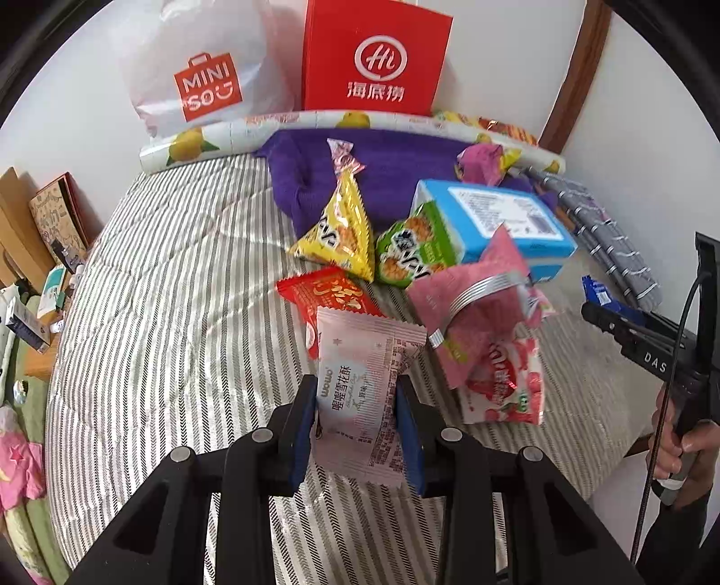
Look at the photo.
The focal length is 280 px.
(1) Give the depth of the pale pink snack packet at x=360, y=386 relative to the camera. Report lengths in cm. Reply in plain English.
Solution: Looking through the camera, the pale pink snack packet at x=360, y=386 is about 10.7 centimeters away.
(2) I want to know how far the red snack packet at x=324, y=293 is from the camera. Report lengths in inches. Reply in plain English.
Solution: From where the picture was taken, the red snack packet at x=324, y=293 is about 7.1 inches away.
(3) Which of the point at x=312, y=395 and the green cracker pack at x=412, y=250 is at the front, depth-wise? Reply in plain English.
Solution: Depth-wise, of the point at x=312, y=395 and the green cracker pack at x=412, y=250, the nearer is the point at x=312, y=395.
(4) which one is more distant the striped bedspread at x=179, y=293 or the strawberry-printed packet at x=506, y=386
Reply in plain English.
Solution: Between the striped bedspread at x=179, y=293 and the strawberry-printed packet at x=506, y=386, the one lying at greater depth is the striped bedspread.
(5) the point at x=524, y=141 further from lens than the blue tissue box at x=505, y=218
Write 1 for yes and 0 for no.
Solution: 1
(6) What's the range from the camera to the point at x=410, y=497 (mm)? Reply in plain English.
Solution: The point at x=410, y=497 lies at roughly 131 millimeters from the camera.
